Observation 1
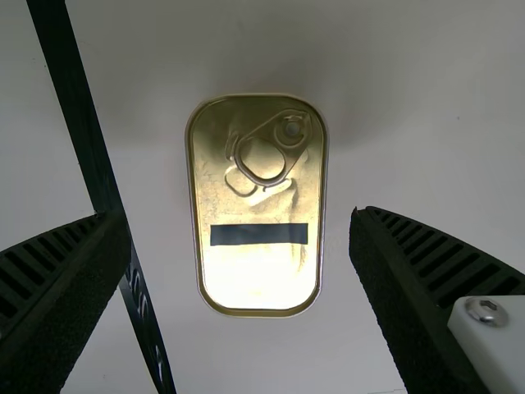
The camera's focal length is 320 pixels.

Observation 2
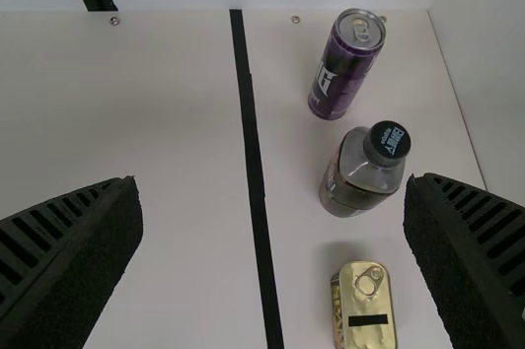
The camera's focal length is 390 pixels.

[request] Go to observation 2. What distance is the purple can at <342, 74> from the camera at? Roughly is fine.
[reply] Close to 0.43 meters.
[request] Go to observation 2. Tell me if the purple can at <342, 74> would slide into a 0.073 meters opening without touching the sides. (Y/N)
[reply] Y
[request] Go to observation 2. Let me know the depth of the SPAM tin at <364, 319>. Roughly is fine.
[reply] 0.40 meters from the camera.
